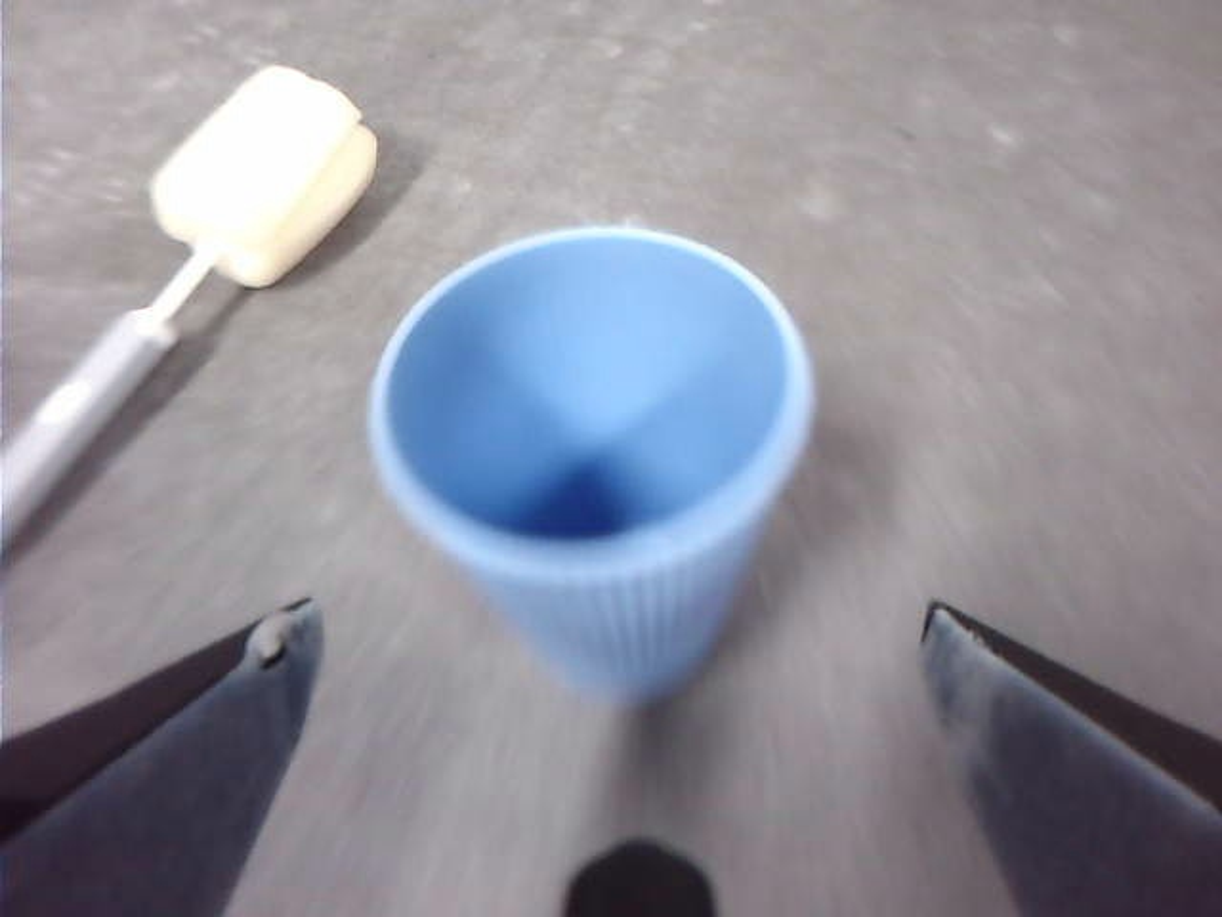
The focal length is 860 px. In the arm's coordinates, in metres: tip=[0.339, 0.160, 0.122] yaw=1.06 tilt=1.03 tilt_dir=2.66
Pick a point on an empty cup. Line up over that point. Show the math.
Empty cup: at (594, 449)
Where the gripper would land: (637, 819)
Gap right in the image ≈ -0.010 m
Gap up in the image ≈ 0.073 m
Image right, in the arm's axes = (cos(yaw), sin(yaw)) = (cos(1.06), sin(1.06)) = (0.489, 0.872)
Image up, in the arm's axes = (-sin(yaw), cos(yaw)) = (-0.872, 0.489)
Move = gap right * image right + gap up * image up = -0.010 * (0.489, 0.872) + 0.073 * (-0.872, 0.489) = (-0.069, 0.027) m
Goal = tip + move = (0.339, 0.160) + (-0.069, 0.027) = (0.270, 0.187) m
Distance to move = sqrt((-0.069)^2 + 0.027^2) = 0.074 m
Already lined up (within 0.02 m)? 0.074 >= 0.02, so no
